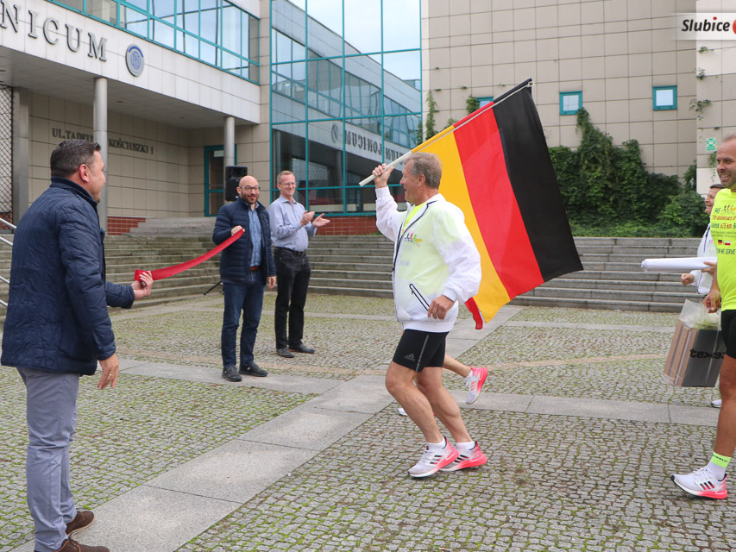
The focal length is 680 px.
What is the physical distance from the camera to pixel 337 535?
10.1 ft

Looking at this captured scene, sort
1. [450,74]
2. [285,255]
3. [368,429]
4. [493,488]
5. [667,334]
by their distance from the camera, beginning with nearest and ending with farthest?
[493,488] < [368,429] < [285,255] < [667,334] < [450,74]

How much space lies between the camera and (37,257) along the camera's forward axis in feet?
8.99

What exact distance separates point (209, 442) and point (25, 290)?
2.05 m

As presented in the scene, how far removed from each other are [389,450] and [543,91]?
2049 centimetres

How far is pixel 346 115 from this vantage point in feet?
80.2

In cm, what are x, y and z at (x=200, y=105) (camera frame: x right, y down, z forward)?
(-546, -556, 2203)

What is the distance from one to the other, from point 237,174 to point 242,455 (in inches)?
377

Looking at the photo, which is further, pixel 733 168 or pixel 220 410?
pixel 220 410

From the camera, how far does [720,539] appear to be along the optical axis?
9.93 ft

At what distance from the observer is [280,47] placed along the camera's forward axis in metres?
25.0

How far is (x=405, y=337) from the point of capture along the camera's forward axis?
12.5ft

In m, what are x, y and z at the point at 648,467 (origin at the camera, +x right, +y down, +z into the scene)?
(1.64, 1.13, 3.97)

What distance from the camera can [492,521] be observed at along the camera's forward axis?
323cm

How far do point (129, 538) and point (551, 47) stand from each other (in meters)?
22.6

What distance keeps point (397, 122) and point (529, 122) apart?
19.4m

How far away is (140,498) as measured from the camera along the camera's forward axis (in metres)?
3.49

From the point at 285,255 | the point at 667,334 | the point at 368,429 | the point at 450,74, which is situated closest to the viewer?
the point at 368,429

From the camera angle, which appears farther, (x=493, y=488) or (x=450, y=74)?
(x=450, y=74)

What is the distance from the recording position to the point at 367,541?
3.02 metres

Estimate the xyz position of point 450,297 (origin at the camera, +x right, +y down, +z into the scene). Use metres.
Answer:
(0.44, 0.11, 3.61)

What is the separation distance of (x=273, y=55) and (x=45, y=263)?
2368cm

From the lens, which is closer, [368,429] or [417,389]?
[417,389]
